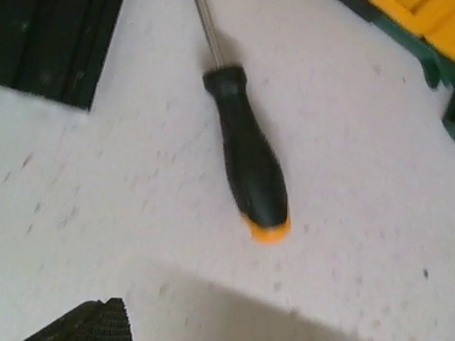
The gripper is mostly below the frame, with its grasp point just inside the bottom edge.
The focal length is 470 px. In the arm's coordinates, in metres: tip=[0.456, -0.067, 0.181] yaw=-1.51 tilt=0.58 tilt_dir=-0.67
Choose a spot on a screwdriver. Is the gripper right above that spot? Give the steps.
Screwdriver: at (255, 174)
Spot straight below the gripper: (176, 220)
Offset right in the image ≈ 0.037 m
Offset up in the image ≈ 0.026 m
Image right, in the arm's axes = (cos(yaw), sin(yaw)) = (cos(-1.51), sin(-1.51)) = (0.061, -0.998)
Image up, in the arm's axes = (-sin(yaw), cos(yaw)) = (0.998, 0.061)
Move = offset right × image right + offset up × image up = 0.037 × (0.061, -0.998) + 0.026 × (0.998, 0.061) = (0.028, -0.035) m
Goal = tip + move = (0.456, -0.067) + (0.028, -0.035) = (0.484, -0.102) m
Distance to move = √(0.028² + (-0.035)²) = 0.045 m
Lined up (within 0.02 m)? 0.045 ≥ 0.02, so no
